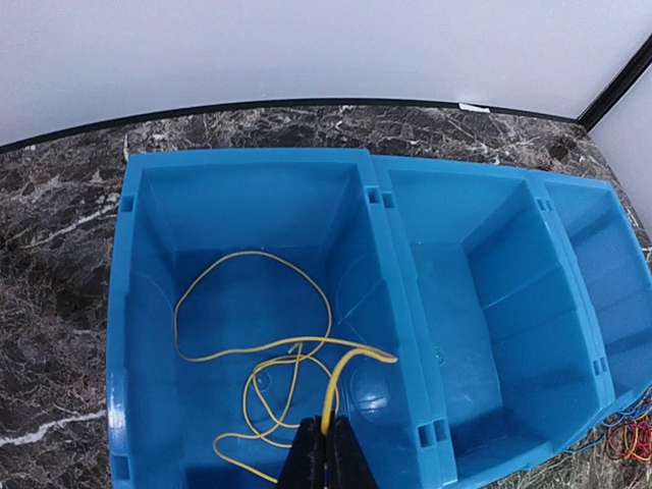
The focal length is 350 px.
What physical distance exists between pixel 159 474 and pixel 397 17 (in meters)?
0.471

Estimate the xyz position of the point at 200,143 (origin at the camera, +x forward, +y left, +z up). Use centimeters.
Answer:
(34.2, 12.3, 10.8)

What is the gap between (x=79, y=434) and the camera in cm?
20.1

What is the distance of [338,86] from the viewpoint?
42.7 centimetres

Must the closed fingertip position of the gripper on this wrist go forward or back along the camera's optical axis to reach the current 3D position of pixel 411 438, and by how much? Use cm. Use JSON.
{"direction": "forward", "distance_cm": 5.5}

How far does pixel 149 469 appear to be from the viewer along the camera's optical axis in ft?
0.445

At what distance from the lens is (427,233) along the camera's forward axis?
1.035ft

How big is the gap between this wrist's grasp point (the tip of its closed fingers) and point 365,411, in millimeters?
133

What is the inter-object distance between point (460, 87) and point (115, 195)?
1.611ft

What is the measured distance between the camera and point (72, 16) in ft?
0.751

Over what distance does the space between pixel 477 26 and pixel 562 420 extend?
45.6 cm

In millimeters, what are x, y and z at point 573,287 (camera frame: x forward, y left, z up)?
(210, -189, -31)

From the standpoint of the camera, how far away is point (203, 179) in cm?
20.4

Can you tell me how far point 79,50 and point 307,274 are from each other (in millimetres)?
329

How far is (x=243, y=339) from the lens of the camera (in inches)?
10.21

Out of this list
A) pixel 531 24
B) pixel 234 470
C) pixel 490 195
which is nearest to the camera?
pixel 234 470

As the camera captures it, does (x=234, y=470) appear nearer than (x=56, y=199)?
Yes

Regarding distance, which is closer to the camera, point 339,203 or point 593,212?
point 339,203

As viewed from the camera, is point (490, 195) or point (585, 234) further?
point (585, 234)

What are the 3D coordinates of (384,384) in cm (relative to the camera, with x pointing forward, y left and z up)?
(17.9, -3.7, -7.6)

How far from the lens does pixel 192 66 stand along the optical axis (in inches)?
13.32

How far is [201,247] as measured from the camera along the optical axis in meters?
0.277

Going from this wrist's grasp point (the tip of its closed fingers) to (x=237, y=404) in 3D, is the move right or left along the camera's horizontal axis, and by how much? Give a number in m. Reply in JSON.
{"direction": "left", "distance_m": 0.062}

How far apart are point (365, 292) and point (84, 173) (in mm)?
304

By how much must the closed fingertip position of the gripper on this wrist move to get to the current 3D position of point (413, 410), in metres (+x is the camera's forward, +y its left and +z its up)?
(0.059, -0.043, -0.025)

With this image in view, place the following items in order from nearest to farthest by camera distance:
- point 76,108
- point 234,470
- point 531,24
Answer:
point 234,470
point 76,108
point 531,24

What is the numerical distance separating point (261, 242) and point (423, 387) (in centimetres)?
17.6
